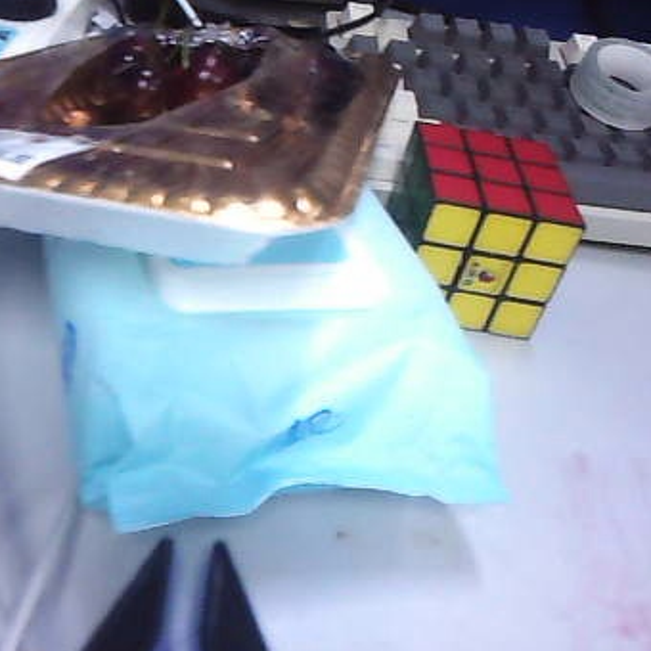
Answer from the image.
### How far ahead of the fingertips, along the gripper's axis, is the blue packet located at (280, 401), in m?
0.109 m

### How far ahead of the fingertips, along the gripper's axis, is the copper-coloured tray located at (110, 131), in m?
0.148 m

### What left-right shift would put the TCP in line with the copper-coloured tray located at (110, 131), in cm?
3.7 cm left

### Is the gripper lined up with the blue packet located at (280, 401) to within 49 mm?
No

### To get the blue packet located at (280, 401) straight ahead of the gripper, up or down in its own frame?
Down

